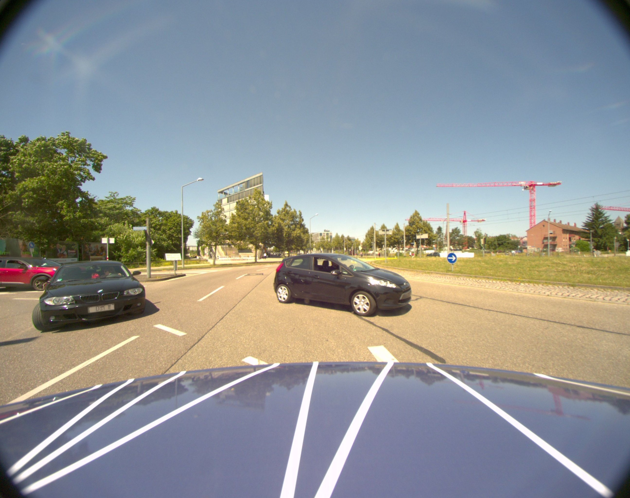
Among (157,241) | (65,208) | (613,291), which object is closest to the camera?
(613,291)

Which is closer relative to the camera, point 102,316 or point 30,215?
point 102,316

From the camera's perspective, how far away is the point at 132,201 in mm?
53163

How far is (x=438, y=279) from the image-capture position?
35.1 ft

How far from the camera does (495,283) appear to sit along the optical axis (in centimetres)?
895

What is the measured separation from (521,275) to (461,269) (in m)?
3.41

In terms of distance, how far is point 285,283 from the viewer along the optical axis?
6278 mm

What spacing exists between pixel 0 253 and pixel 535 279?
1567 inches

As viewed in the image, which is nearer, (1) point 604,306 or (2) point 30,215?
(1) point 604,306

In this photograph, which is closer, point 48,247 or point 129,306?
point 129,306

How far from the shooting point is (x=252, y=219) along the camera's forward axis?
3767cm

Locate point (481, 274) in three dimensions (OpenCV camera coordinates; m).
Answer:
(7.85, 1.09, 10.51)

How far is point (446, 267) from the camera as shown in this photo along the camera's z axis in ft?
48.5

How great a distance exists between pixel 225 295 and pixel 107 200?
6026cm

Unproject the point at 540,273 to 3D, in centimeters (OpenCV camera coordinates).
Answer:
(1069, 103, 1055)

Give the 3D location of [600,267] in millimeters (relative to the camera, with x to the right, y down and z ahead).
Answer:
(15586, 857, 12142)

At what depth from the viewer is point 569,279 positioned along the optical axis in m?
8.28

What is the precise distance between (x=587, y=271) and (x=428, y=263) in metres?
8.70

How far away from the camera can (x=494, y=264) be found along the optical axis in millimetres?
15680

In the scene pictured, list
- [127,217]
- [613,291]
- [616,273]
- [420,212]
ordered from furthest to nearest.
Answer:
[420,212] > [127,217] > [616,273] > [613,291]

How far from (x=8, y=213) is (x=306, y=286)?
126ft

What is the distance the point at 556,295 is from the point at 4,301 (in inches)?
765

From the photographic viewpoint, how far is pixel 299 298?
19.6 ft
